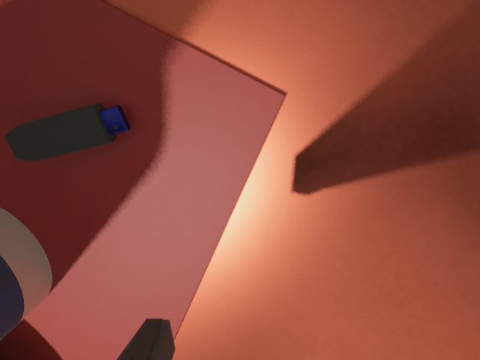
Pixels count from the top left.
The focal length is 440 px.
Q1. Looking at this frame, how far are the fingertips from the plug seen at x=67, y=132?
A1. Approx. 10.2cm

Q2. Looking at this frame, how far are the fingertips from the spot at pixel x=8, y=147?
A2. Approx. 12.8cm

